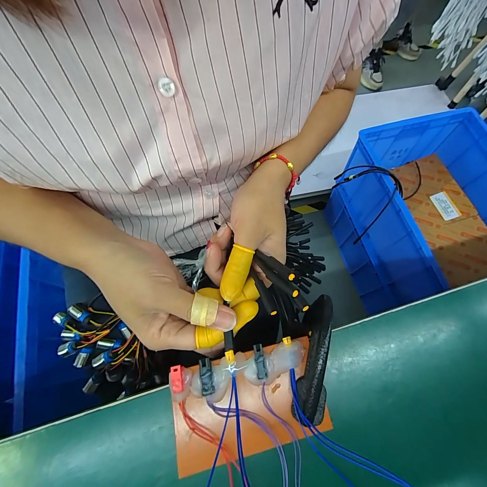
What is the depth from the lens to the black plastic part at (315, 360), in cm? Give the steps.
Edge pixels: (321, 294), (311, 424)
Real size parallel to the image plane ≈ 10.5 cm
Apparent size = √((321 − 311)² + (424 − 294)²) = 130 px
Focal length ≈ 240 px
Distance = focal length × real size / apparent size = 240 × 10.5 / 130 = 19.4 cm
